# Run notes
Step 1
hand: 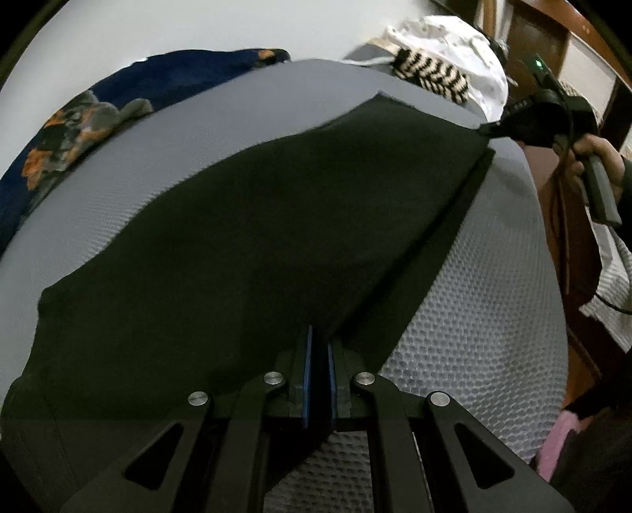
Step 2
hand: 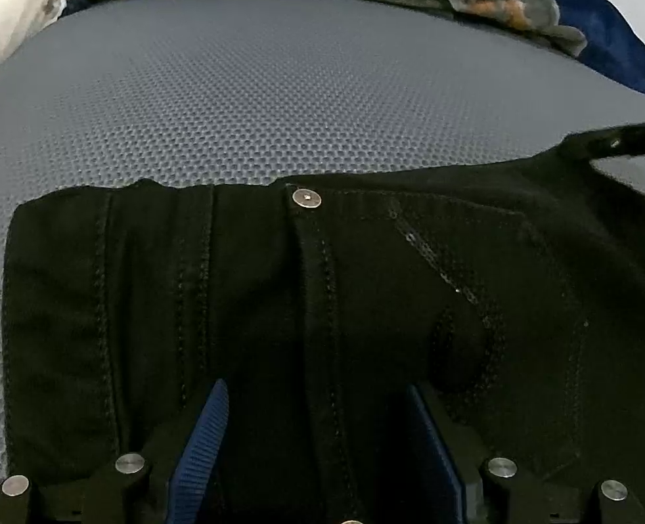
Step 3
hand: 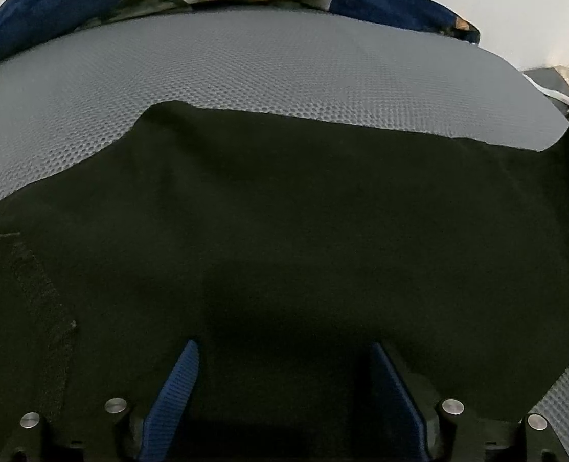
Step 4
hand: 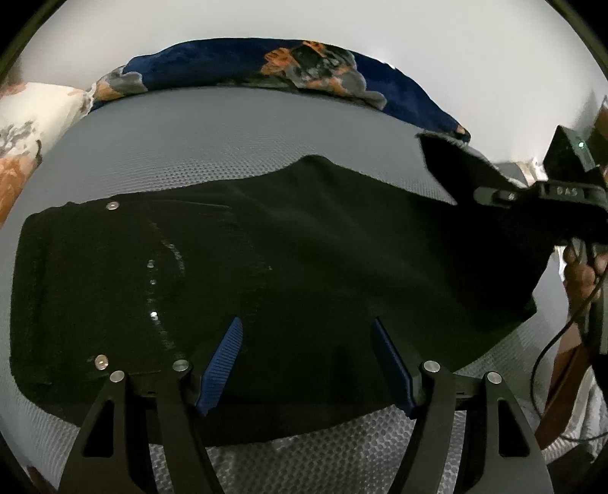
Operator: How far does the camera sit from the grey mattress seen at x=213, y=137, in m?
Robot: 0.252 m
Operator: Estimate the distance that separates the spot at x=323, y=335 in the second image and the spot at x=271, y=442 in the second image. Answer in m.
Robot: 0.038 m
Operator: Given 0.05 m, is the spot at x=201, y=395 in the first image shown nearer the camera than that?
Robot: no
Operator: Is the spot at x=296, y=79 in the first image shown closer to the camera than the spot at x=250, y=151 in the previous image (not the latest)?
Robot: no
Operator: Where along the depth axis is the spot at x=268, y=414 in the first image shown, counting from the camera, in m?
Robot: 0.061 m
